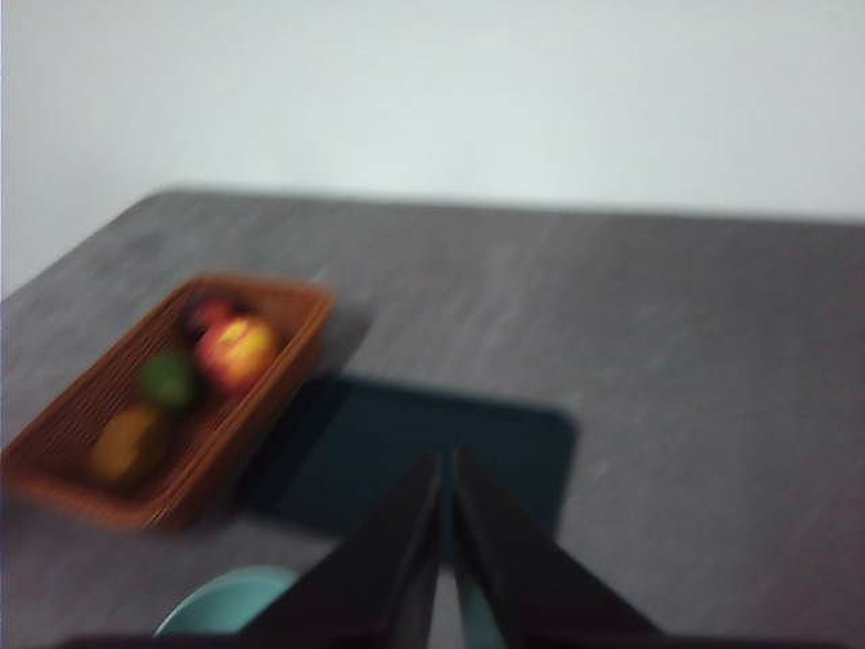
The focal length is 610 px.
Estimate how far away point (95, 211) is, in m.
1.141
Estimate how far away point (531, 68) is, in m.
0.691
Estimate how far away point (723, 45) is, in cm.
61.0
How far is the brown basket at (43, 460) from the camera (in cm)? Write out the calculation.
Real size ≈ 28.1 cm
Opposite edges: (70, 512), (299, 282)
Size in pixels = √((299 − 70)² + (512 − 282)²) = 325 px
Distance = focal length × real size / size in pixels = 610 × 28.1 / 325 = 52.7 cm
